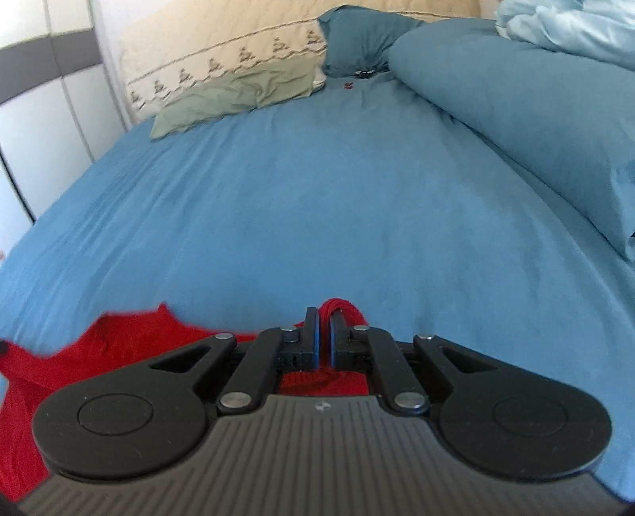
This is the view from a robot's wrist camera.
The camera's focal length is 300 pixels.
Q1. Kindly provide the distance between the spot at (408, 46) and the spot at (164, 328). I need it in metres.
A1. 0.84 m

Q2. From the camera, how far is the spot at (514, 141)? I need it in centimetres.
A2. 33 cm

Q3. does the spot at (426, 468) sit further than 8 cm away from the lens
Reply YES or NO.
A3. NO

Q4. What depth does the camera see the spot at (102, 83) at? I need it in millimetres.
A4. 1073 mm

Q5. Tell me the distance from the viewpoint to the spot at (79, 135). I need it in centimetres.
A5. 104 cm

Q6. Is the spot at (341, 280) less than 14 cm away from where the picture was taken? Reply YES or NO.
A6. NO

